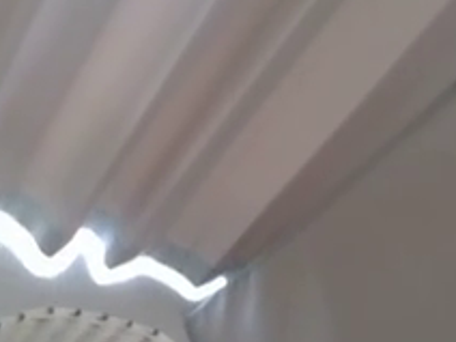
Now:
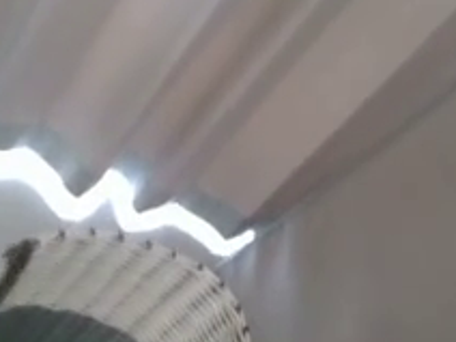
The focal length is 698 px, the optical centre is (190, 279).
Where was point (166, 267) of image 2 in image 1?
[124, 335]
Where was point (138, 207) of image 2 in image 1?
[109, 263]
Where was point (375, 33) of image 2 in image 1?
[322, 96]
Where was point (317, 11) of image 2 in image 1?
[265, 80]
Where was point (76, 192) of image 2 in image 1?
[49, 252]
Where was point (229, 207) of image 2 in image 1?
[196, 257]
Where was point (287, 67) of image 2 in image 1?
[242, 130]
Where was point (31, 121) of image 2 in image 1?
[3, 187]
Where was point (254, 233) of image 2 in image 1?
[225, 279]
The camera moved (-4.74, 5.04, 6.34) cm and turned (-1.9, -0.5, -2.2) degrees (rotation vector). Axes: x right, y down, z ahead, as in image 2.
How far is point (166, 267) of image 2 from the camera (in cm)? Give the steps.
Match in image 1: (124, 335)
Lens distortion: small
With the camera's turn undone = (124, 335) rotated by (1.9, 0.5, 2.2) degrees = (129, 309)
Parallax in y = 309 - 267 = 42 px
Pixels from centre = 309 - 279 = 30 px
Depth = (focal length * move down - pixels from centre * move ahead) / parallax = (698 * 5.04 - 30 * 6.34) / 42 = (3517.92 - 190.2) / 42 = 3327.72 / 42 = 79.2 cm
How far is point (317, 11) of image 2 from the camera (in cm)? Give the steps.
Match in image 1: (265, 80)
Lens distortion: small
With the camera's turn undone = (265, 80) rotated by (1.9, 0.5, 2.2) degrees = (280, 58)
Parallax in y = 58 - 11 = 47 px
Pixels from centre = 58 - 279 = -221 px
Depth = (focal length * move down - pixels from centre * move ahead) / parallax = (698 * 5.04 - (-221) * 6.34) / 47 = (3517.92 - (-1401.14)) / 47 = 4919.06 / 47 = 104.7 cm
